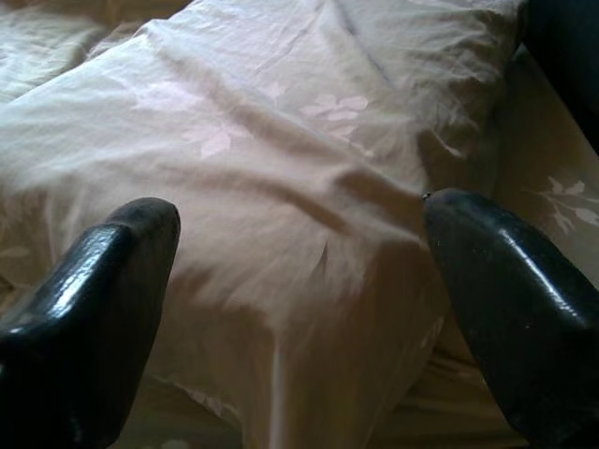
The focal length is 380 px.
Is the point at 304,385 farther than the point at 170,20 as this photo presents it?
No

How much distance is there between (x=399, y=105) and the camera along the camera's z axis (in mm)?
262

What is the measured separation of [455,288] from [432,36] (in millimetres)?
319

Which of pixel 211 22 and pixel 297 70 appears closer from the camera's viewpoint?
pixel 297 70

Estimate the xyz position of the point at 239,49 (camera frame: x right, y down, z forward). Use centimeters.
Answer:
(-5.1, -15.7, 34.3)

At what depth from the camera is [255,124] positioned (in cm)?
25.8

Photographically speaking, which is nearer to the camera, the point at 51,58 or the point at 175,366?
the point at 175,366

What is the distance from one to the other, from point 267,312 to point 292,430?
57 millimetres

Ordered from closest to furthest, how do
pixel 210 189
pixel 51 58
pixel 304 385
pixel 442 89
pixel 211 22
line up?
pixel 304 385
pixel 210 189
pixel 442 89
pixel 211 22
pixel 51 58

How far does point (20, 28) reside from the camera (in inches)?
23.22

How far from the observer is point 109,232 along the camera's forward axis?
2.77 inches

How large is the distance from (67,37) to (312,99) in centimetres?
50.9

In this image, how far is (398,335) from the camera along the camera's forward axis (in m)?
0.21

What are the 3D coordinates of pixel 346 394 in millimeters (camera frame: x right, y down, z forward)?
(25, 86, 187)

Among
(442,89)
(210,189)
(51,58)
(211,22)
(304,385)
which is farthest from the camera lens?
(51,58)

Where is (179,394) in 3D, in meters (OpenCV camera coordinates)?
(-0.089, 0.132, 0.288)

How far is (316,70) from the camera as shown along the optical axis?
30.3 cm

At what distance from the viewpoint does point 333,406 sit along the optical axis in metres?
0.18

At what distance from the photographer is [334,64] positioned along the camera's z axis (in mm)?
307

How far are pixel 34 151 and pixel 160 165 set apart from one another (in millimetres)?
98

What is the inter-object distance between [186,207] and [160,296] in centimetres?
13.4

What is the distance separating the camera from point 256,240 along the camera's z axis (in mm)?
197

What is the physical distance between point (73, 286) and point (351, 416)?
17.2 centimetres
